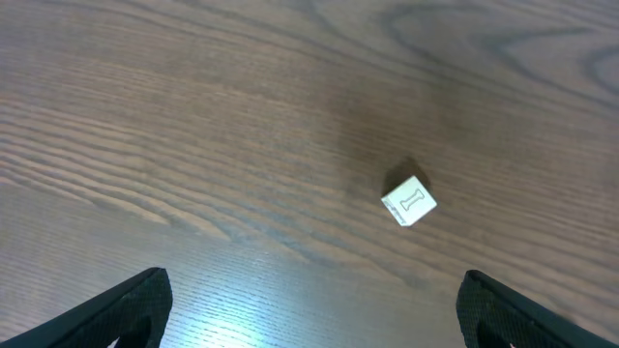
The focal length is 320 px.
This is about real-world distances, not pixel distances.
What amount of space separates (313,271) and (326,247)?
2.3cm

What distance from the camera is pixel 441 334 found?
268mm

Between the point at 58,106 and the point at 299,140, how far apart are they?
24.7 centimetres

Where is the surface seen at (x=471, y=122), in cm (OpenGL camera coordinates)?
(15.3, 5.0, -29.9)

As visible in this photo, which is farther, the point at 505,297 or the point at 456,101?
the point at 456,101

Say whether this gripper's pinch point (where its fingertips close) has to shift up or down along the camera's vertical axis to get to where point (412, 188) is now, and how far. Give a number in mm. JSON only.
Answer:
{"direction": "up", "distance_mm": 21}

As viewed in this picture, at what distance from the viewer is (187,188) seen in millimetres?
296

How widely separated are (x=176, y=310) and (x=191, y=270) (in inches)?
1.46

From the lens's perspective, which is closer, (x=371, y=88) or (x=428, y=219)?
(x=428, y=219)

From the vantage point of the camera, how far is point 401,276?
27.7 centimetres

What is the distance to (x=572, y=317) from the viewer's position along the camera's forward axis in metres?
0.27

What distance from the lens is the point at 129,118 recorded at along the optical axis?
0.31 meters

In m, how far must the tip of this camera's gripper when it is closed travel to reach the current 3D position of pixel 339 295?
0.20

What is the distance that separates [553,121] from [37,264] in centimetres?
50.4

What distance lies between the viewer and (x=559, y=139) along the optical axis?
0.964 ft

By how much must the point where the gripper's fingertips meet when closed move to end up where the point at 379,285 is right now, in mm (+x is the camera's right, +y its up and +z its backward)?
(61, -65, -181)

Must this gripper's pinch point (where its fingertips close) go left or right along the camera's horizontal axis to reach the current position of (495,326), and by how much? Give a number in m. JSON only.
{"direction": "right", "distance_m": 0.046}

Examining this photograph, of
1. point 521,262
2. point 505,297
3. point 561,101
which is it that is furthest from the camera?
point 561,101

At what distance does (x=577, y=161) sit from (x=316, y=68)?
10.31 inches

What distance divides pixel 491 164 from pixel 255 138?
0.734 feet

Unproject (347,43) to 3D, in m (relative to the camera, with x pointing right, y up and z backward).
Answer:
(0.036, 0.133, -0.318)

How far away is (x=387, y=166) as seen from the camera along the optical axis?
0.29 meters

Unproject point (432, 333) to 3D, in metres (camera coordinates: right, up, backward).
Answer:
(0.104, -0.138, -0.268)

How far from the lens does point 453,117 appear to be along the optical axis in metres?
0.30

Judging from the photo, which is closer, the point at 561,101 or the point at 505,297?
the point at 505,297

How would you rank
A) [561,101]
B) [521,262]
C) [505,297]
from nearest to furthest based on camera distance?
[505,297] → [521,262] → [561,101]

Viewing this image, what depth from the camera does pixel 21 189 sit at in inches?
11.81
